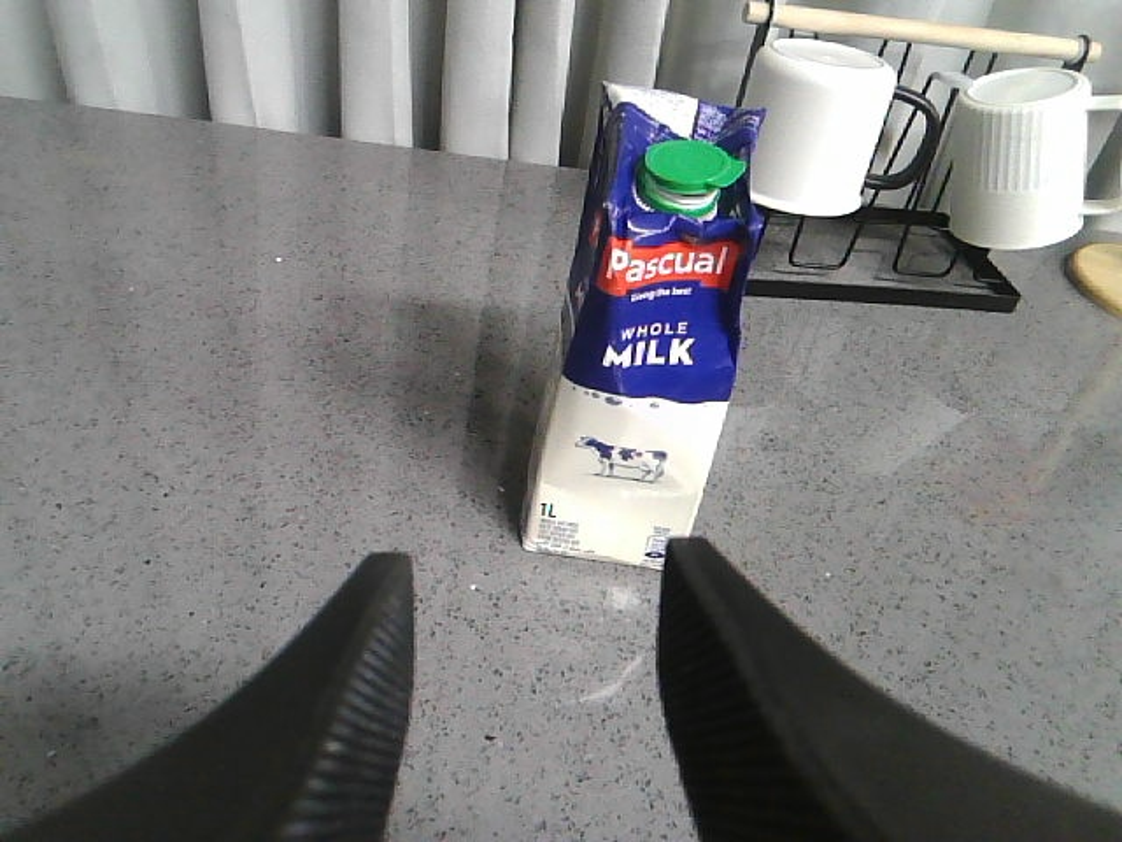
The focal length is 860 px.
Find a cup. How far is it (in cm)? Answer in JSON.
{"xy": [828, 92], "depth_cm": 51.7}
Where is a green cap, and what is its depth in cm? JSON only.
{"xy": [684, 176], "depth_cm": 29.6}
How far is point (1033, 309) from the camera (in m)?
0.65
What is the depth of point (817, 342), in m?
0.58
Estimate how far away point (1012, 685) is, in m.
0.38
